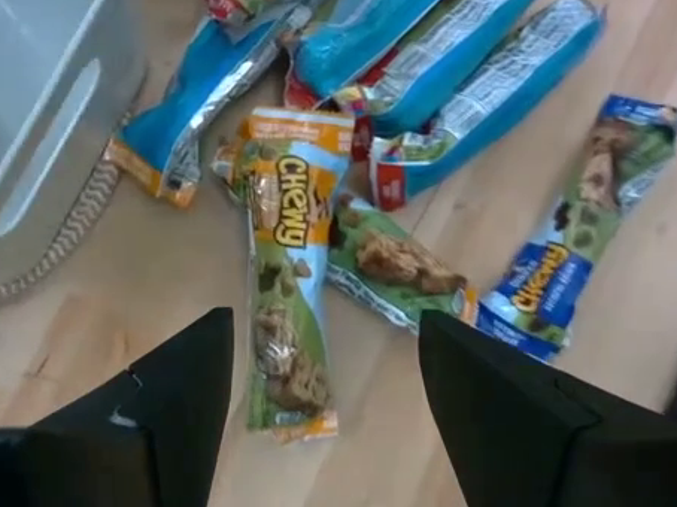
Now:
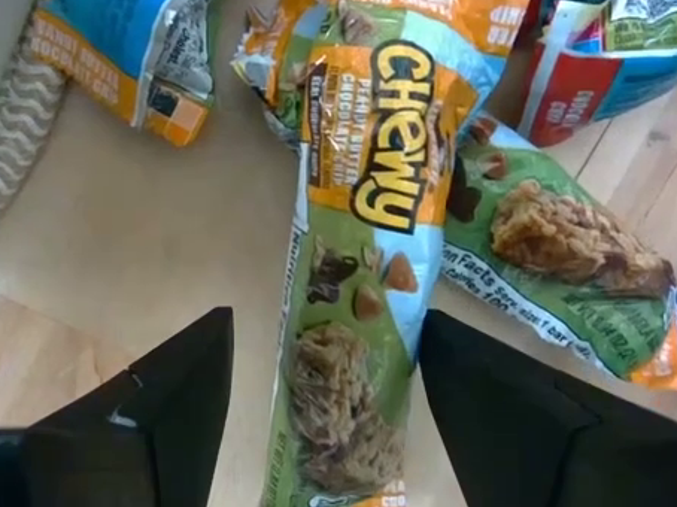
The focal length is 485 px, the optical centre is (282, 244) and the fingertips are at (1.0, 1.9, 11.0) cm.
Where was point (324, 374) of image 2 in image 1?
[272, 332]
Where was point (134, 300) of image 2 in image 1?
[152, 296]
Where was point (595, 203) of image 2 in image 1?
[411, 240]
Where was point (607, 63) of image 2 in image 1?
[397, 167]
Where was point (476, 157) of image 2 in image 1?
[343, 214]
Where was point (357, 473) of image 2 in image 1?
[298, 392]
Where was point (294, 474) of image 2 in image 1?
[263, 398]
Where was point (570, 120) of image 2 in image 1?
[394, 195]
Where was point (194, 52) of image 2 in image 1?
[191, 159]
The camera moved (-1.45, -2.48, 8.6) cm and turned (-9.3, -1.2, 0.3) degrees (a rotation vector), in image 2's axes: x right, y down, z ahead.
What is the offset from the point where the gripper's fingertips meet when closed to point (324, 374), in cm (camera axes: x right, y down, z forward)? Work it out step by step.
In image 1: (272, 332)
Lens distortion: small
Corrected for the turn = (272, 332) rotated by (9.3, 1.2, -0.3) degrees = (283, 252)
Shift in y = 252 − 374 = -122 px
Pixels from centre = 252 − 244 = 8 px
Depth = (focal length × move down − pixels from centre × move ahead) ÷ shift = (485 × (-2.48) − 8 × 8.6) ÷ (-122) = (-1202.8 − 68.8) ÷ (-122) = -1271.6 ÷ (-122) = 10.4 cm
Right of the camera = (x − centre x) × depth ÷ focal length = (324 − 282) × 10.4 ÷ 485 = 0.9 cm
Down from the camera = (y − centre y) × depth ÷ focal length = (374 − 244) × 10.4 ÷ 485 = 2.8 cm
From the fingertips = (right, down, depth) − fingertips = (0.9, 2.8, 10.4) − (1.0, 1.9, 11.0) = (-0.1, 0.9, -0.6) cm
Between the fingers? yes
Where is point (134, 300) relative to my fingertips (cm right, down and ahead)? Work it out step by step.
In image 1: (152, 296)
Lens distortion: small
Corrected for the turn = (152, 296) rotated by (9.3, 1.2, -0.3) degrees = (163, 218)
Shift in y = 218 − 300 = -82 px
Pixels from centre = 218 − 244 = -26 px
Depth = (focal length × move down − pixels from centre × move ahead) ÷ shift = (485 × (-2.48) − (-26) × 8.6) ÷ (-82) = (-1202.8 − (-223.6)) ÷ (-82) = -979.2 ÷ (-82) = 11.9 cm
Right of the camera = (x − centre x) × depth ÷ focal length = (134 − 282) × 11.9 ÷ 485 = -3.6 cm
Down from the camera = (y − centre y) × depth ÷ focal length = (300 − 244) × 11.9 ÷ 485 = 1.4 cm
From the fingertips = (right, down, depth) − fingertips = (-3.6, 1.4, 11.9) − (1.0, 1.9, 11.0) = (-4.6, -0.5, 0.9) cm
Between the fingers? maybe
